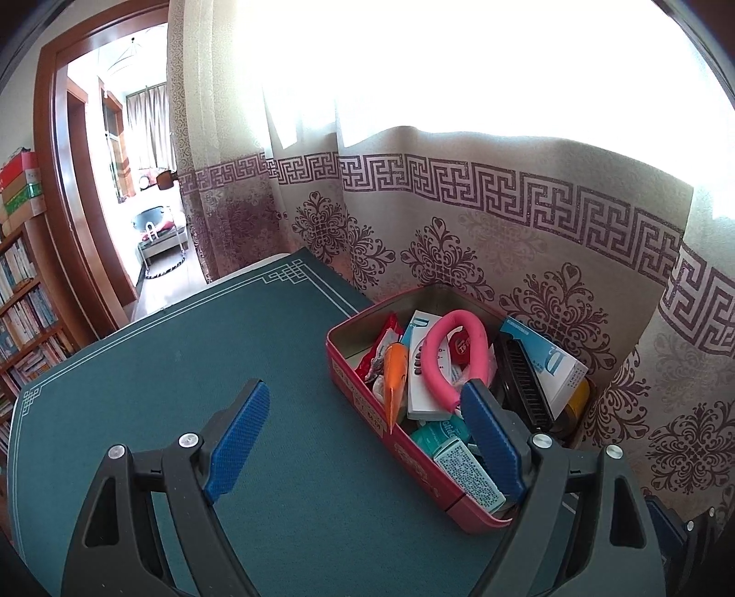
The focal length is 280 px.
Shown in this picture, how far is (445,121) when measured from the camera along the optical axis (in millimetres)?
228

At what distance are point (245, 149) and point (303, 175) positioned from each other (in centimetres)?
18.4

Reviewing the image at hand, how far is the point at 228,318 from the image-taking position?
40.2 cm

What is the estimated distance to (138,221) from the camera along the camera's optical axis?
6.938ft

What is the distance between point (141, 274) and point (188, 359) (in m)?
2.987

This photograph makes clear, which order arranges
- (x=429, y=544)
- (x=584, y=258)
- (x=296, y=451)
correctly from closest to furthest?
(x=429, y=544), (x=584, y=258), (x=296, y=451)

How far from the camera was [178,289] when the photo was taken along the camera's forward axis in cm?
213.8

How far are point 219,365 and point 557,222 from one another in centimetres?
40.6

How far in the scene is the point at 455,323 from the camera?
0.255 metres

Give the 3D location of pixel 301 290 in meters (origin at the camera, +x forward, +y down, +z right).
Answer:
(0.450, -0.027, -0.101)

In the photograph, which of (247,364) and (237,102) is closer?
(247,364)

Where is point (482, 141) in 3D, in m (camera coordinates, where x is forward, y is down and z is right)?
(0.206, -0.149, 0.107)

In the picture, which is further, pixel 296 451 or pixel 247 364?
pixel 247 364

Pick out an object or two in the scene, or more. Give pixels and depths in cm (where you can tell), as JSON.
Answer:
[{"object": "orange tube", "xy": [396, 377], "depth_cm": 21.8}, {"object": "patterned curtain", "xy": [506, 221], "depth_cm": 23.1}, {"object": "bookshelf", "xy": [23, 299]}, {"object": "red tin box", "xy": [363, 391], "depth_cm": 23.0}, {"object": "pink curved tube", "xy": [441, 363], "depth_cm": 24.3}, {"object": "green table mat", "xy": [184, 368], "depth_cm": 32.2}]

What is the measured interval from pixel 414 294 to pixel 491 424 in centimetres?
27.2

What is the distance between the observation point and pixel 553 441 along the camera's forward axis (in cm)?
6.4

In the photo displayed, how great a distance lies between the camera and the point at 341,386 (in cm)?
28.4

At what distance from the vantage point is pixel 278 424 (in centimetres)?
26.4
